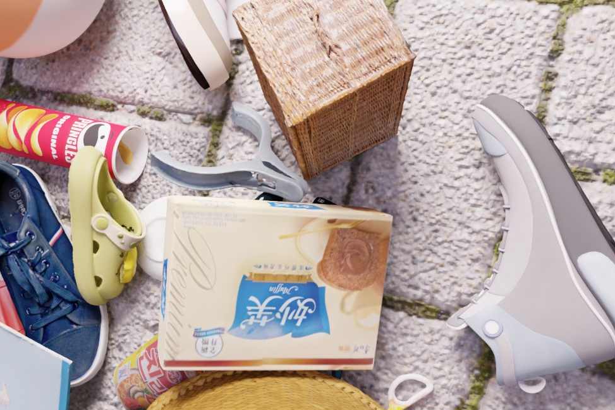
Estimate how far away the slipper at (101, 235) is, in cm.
66.2
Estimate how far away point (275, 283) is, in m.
0.518
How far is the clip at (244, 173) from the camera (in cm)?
60.2
